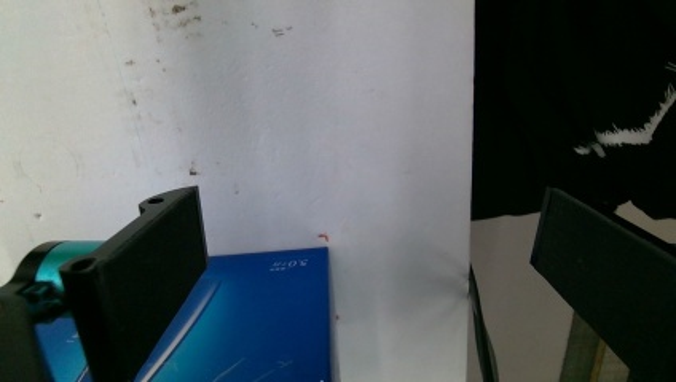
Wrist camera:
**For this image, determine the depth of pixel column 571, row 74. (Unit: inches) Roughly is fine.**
Approx. 14 inches.

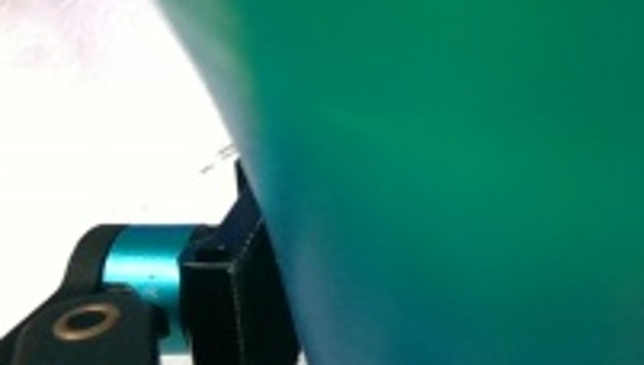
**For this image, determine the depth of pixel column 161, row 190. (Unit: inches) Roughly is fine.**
Approx. 9 inches.

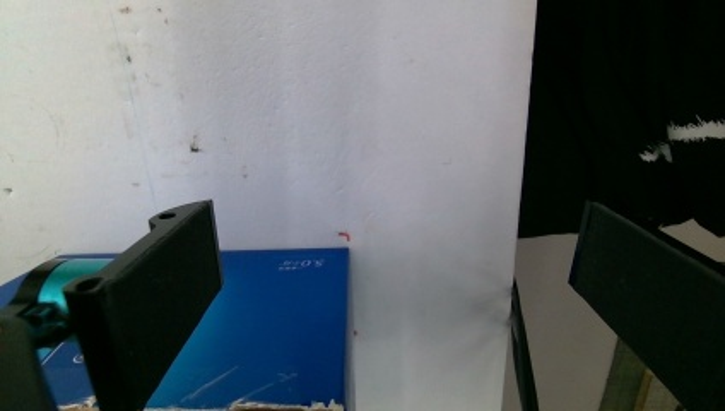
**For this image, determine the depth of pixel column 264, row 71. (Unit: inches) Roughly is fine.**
Approx. 11 inches.

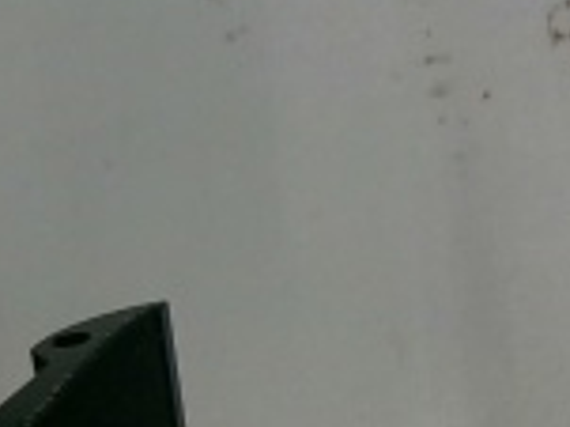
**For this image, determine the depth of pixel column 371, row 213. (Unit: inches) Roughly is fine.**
Approx. 11 inches.

